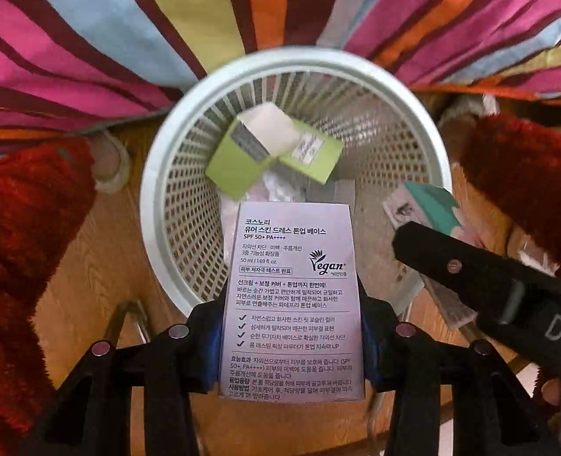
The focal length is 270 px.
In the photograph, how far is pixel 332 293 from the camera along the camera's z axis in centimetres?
8.8

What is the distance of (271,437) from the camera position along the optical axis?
0.577m

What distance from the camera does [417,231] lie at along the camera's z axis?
0.322ft

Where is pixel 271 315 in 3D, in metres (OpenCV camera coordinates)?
(-0.003, 0.029, 0.085)

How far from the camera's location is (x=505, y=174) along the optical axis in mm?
228

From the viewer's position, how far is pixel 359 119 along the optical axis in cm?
24.2

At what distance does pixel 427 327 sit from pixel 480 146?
433 mm

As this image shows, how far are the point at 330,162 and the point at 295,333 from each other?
0.233 metres

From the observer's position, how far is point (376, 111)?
20.6cm

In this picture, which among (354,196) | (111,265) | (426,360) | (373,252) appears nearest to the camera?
(426,360)

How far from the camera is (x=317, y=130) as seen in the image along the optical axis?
11.12 inches

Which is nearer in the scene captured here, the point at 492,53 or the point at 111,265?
the point at 492,53

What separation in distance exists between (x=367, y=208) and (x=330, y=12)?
0.811 ft

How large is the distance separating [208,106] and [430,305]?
0.573 metres

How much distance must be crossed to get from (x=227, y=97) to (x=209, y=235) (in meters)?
0.154

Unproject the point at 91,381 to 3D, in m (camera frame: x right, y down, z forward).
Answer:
(-0.055, 0.045, 0.054)

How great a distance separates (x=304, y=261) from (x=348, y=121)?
218mm

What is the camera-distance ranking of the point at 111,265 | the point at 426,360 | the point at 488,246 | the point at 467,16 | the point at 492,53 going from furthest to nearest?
the point at 488,246 → the point at 111,265 → the point at 492,53 → the point at 467,16 → the point at 426,360

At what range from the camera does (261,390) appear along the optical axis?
74mm

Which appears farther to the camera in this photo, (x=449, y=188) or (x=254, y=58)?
(x=449, y=188)

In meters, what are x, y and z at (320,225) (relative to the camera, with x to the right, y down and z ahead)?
(0.015, -0.001, 0.101)

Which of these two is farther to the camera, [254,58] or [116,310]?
[116,310]

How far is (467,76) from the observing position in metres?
0.192
